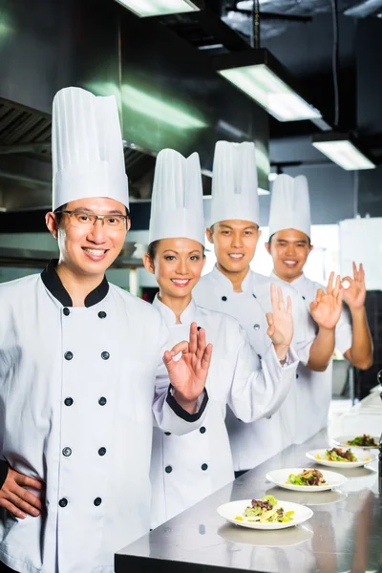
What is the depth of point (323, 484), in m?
2.314
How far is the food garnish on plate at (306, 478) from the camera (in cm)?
226.4
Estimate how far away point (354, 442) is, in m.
2.934
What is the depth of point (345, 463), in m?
2.561
